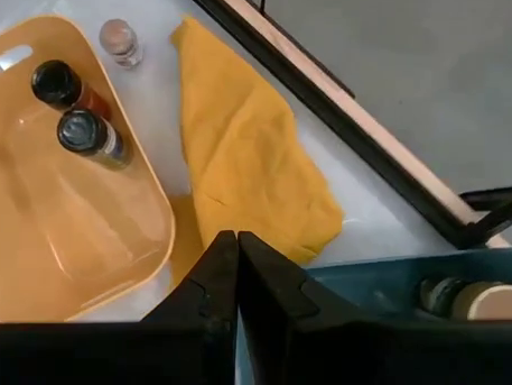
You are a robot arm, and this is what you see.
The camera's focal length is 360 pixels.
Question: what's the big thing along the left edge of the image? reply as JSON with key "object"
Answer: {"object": "orange tray"}

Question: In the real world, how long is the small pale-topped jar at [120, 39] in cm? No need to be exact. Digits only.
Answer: 6

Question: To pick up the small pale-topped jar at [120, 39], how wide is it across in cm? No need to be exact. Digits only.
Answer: 4

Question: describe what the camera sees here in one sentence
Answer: A gripper hovers over a pale surface with a crumpled yellow-orange cloth, an orange tray holding two black-capped jars, a small clear jar beside the tray, and a dark teal bin with round-topped items in it.

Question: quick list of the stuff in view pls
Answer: orange tray, small jars, yellow-orange cloth, teal bin, black gripper

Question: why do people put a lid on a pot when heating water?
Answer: keeps heat in, so it boils faster

